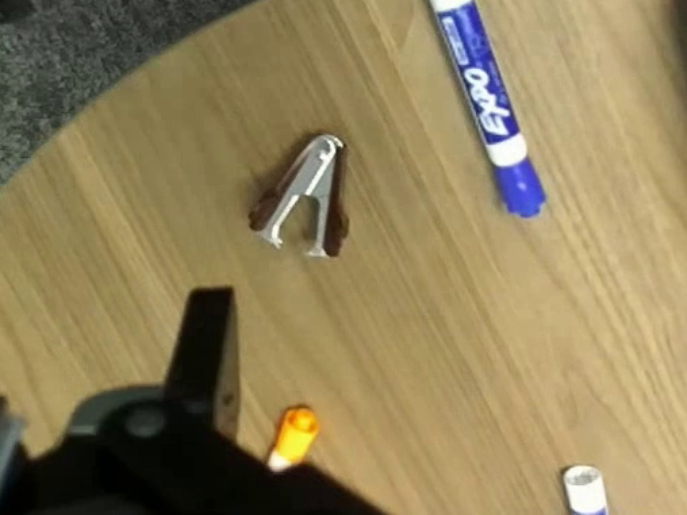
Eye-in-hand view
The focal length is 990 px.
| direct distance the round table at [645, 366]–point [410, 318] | 12 centimetres. |
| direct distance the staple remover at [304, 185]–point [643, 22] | 17 centimetres. |
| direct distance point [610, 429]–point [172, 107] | 27 centimetres. |
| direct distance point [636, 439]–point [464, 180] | 16 centimetres. |
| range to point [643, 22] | 42 centimetres. |
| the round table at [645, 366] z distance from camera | 49 centimetres. |
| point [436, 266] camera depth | 49 centimetres. |
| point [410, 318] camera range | 51 centimetres. |
